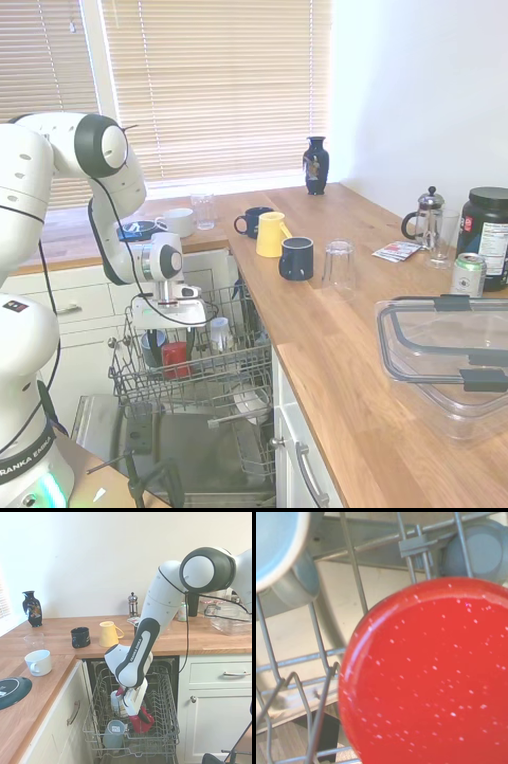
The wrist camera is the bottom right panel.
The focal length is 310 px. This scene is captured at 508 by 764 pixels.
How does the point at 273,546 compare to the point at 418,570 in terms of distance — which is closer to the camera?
the point at 273,546

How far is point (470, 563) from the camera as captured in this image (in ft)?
0.614

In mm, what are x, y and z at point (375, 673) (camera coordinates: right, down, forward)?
(-2, 12, 105)

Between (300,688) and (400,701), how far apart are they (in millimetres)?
144

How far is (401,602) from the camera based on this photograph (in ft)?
0.342

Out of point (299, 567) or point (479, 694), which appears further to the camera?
point (299, 567)

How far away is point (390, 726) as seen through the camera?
0.347 ft

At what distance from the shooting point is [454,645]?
105mm

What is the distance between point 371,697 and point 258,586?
58 millimetres

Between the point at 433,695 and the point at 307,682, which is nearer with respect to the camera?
the point at 433,695

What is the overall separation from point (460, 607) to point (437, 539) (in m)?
0.103

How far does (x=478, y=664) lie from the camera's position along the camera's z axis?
105 millimetres

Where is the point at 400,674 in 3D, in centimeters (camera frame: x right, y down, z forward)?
(0.6, 1.2, 10.5)

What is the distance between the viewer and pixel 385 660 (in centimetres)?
10.5

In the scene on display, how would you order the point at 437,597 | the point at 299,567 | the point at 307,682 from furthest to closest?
the point at 307,682 → the point at 299,567 → the point at 437,597

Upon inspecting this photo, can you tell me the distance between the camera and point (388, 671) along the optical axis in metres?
0.105

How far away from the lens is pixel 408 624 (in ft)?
0.341

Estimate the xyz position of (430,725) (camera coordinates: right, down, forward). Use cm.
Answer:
(1.6, 2.9, 10.6)

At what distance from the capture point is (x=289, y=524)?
0.105m

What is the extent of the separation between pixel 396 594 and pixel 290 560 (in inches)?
1.55

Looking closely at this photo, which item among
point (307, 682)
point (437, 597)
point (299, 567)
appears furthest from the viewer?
point (307, 682)

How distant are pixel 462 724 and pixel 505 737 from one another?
0.015 meters

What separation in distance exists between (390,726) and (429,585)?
0.162 feet
